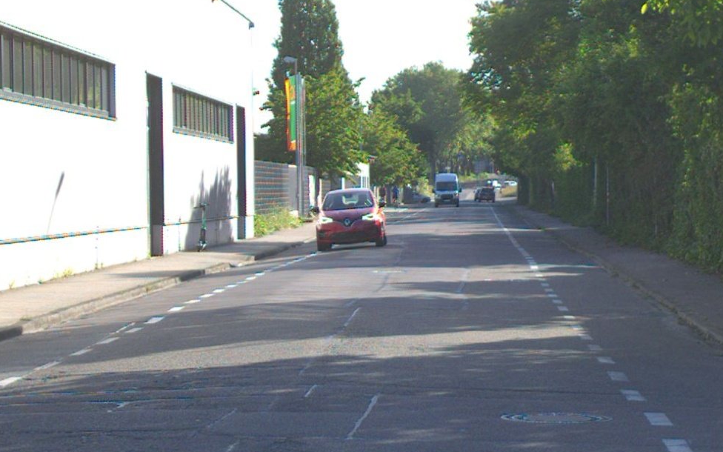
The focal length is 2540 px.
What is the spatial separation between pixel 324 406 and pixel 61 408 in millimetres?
2006

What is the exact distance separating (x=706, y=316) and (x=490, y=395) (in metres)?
13.2

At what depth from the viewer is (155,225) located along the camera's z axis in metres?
55.4

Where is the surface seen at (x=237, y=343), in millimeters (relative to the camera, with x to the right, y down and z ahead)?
(-1278, 1202, 26088)

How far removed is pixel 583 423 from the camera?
57.3 ft

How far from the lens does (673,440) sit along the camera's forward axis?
16388 millimetres

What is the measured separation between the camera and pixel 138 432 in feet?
54.3

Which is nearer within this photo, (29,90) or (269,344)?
(269,344)

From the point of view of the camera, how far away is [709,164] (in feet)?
170

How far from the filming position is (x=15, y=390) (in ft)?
67.6

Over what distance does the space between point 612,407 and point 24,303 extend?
18.2m

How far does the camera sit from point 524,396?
1949 cm

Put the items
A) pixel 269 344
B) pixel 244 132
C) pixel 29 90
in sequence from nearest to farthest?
pixel 269 344 → pixel 29 90 → pixel 244 132

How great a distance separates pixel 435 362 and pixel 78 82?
973 inches

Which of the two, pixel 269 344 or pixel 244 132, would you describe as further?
pixel 244 132

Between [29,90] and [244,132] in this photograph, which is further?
[244,132]

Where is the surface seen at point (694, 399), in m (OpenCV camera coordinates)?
(2.60, 1.34, 19.80)

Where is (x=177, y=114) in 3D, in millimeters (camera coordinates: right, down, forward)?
(-4453, -2684, 61286)

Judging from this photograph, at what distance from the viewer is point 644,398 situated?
1966 cm

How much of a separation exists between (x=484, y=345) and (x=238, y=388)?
598 centimetres

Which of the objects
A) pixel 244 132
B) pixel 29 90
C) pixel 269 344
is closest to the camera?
pixel 269 344

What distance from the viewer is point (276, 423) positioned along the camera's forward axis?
16921 millimetres

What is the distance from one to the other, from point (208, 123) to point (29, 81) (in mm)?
26021
